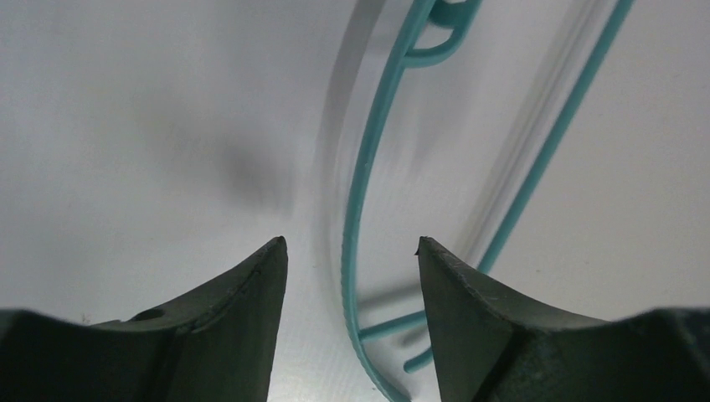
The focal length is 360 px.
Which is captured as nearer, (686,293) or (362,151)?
(362,151)

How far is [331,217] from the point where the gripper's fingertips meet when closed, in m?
0.022

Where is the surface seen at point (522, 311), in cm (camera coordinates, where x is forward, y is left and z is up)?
(7.4, -3.4, -2.2)

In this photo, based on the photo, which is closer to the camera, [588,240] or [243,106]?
[243,106]

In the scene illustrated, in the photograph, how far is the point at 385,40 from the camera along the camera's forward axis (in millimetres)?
151

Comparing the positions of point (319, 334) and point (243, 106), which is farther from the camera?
point (319, 334)

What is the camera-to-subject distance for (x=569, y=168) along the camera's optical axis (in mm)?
198

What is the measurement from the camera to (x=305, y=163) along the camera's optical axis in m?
0.155

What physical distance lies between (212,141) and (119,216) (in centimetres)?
4.7

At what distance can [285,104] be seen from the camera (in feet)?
0.481

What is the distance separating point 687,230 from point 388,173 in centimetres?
22.3

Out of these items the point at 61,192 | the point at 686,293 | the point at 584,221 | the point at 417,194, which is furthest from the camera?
the point at 686,293

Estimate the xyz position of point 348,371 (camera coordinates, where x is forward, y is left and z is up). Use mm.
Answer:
(192, 4, -90)

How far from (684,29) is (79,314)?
32.8cm

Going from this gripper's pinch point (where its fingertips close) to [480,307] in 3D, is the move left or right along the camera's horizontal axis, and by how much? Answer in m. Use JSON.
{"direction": "right", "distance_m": 0.028}

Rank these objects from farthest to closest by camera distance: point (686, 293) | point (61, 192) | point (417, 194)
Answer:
point (686, 293) → point (417, 194) → point (61, 192)

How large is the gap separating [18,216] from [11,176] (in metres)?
0.015

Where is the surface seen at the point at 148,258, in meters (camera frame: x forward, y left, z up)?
(0.148, 0.086, -0.023)

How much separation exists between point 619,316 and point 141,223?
0.970 feet

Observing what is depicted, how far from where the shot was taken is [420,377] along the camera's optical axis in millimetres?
207

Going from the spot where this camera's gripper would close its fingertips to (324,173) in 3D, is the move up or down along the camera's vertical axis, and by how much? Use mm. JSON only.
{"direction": "up", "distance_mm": 30}

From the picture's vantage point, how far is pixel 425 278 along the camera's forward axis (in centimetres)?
13.2

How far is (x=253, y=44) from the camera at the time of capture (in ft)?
0.451

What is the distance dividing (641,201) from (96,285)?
0.966ft

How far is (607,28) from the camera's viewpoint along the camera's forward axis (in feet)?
0.594

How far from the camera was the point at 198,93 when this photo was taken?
0.137m

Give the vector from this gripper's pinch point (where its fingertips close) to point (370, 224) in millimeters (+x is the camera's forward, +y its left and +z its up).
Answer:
(22, -8, 8)
